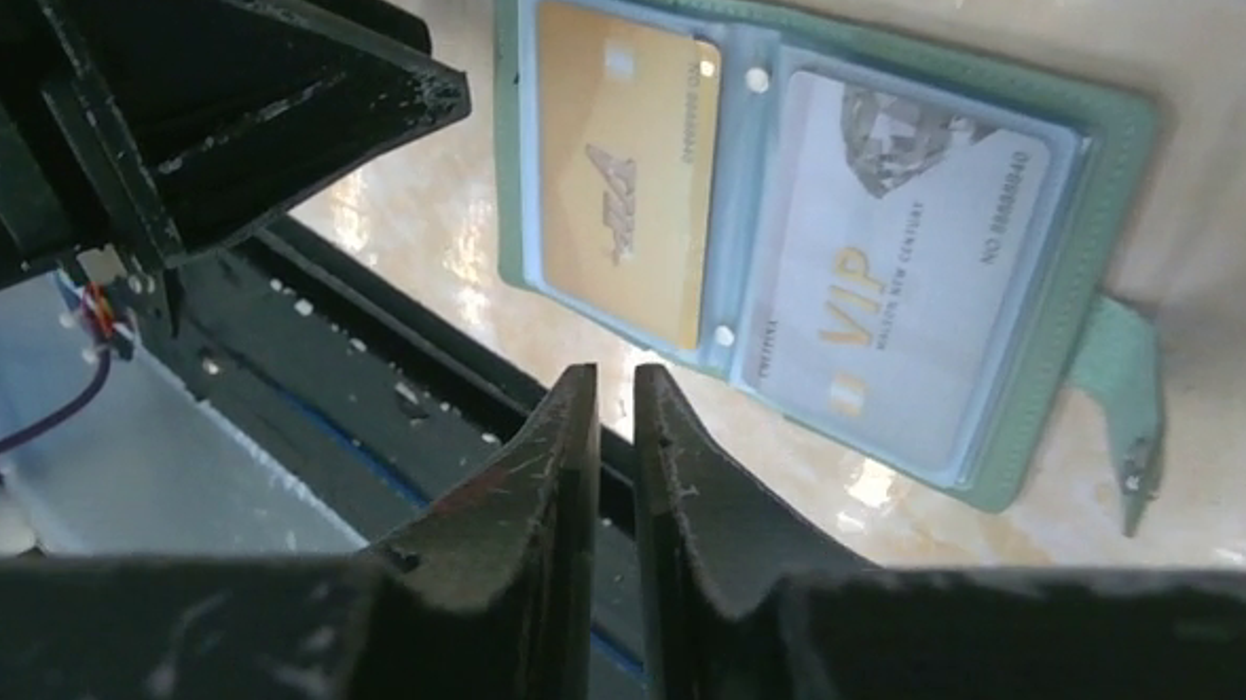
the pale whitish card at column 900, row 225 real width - 0.055 m.
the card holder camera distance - 0.203 m.
